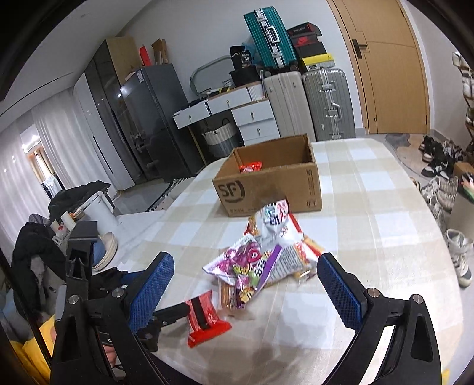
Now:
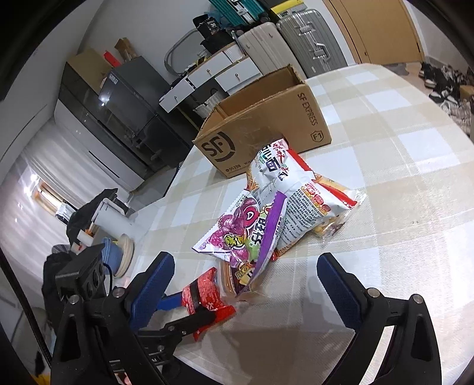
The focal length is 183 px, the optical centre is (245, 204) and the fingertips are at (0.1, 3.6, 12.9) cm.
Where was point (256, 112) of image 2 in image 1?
[271, 174]
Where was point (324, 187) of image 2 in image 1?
[308, 246]
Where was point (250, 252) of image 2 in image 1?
[251, 280]
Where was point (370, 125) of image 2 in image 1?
[356, 201]
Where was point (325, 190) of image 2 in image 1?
[308, 249]
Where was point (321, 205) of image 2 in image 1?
[304, 258]
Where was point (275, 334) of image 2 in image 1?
[254, 345]
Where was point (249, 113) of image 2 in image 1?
[265, 174]
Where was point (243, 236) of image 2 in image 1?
[245, 268]
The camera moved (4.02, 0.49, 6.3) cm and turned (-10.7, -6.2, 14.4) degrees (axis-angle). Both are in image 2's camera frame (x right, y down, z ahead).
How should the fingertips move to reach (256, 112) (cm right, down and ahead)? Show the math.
Same point in image 1: (271, 174)
Lens distortion: small
Corrected for the turn = (271, 174) rotated by (10.7, 6.2, -14.4) degrees = (280, 128)
Parallax in x = 280 - 256 = 24 px
Pixels from centre = 280 - 245 = 35 px
Depth = (focal length * move right - pixels from centre * move ahead) / parallax = (183 * 4.02 - 35 * 6.3) / 24 = (735.66 - 220.5) / 24 = 515.16 / 24 = 21.5 cm
Right of the camera ≈ 1.4 cm
Down from the camera ≈ -12.0 cm
From the fingertips = (right, down, depth) - fingertips = (1.4, -12.0, 21.5) - (0.1, 3.6, 12.9) = (1.3, -15.6, 8.6) cm
If I closed now, would that point be between the fingertips? no
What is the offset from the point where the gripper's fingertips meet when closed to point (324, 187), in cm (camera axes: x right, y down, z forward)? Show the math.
Same point in image 1: (308, 246)
Lens distortion: too large to triangulate
Depth by eye ≈ 15.3 cm
Right of the camera ≈ 7.0 cm
Down from the camera ≈ -1.6 cm
From the fingertips = (right, down, depth) - fingertips = (7.0, -1.6, 15.3) - (0.1, 3.6, 12.9) = (6.9, -5.2, 2.4) cm
If I closed now, would that point be between the fingertips? no
